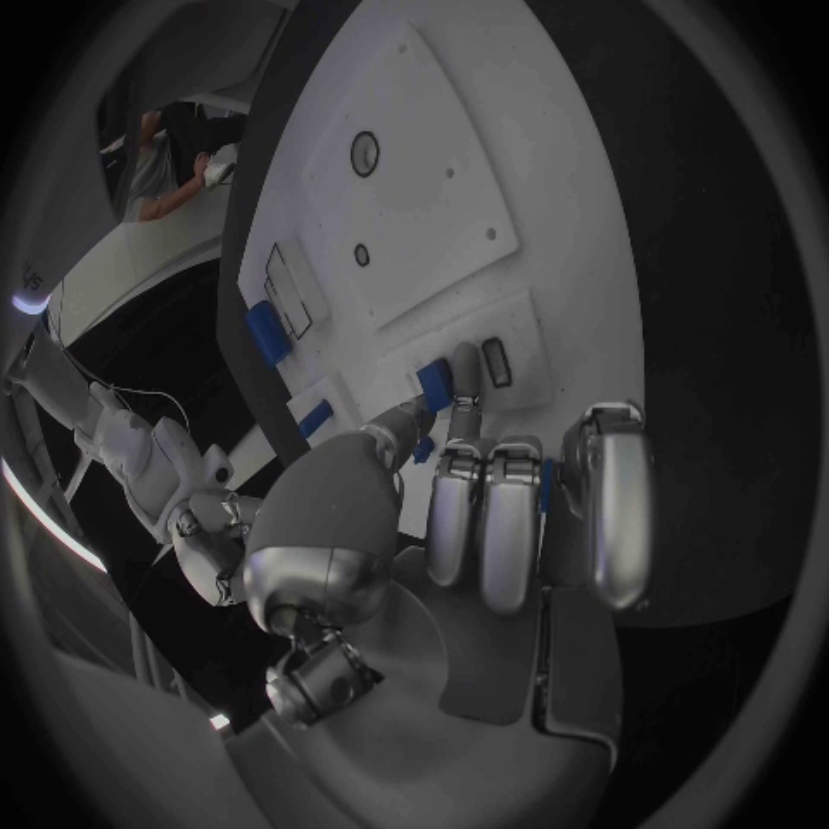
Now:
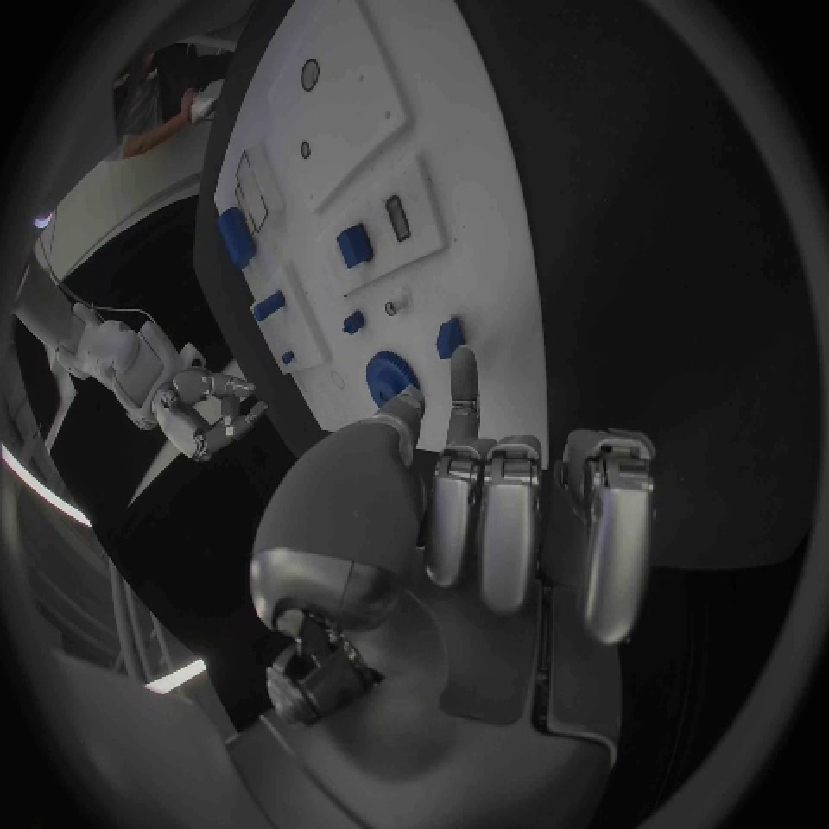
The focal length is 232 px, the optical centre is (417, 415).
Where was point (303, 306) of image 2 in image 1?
[354, 418]
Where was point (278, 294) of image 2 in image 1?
[324, 404]
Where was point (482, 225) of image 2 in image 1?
[592, 378]
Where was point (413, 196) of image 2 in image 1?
[520, 343]
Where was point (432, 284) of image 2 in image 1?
[526, 427]
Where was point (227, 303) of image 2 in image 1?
[255, 385]
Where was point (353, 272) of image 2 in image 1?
hidden
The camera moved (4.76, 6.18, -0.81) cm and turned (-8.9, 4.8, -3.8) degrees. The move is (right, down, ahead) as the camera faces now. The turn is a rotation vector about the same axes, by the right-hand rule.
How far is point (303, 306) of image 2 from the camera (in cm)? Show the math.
Same point in image 1: (354, 418)
Lens distortion: too large to triangulate
Depth by eye ≈ 23.2 cm
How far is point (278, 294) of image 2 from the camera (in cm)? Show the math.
Same point in image 1: (324, 404)
Lens distortion: too large to triangulate
Depth by eye ≈ 22.8 cm
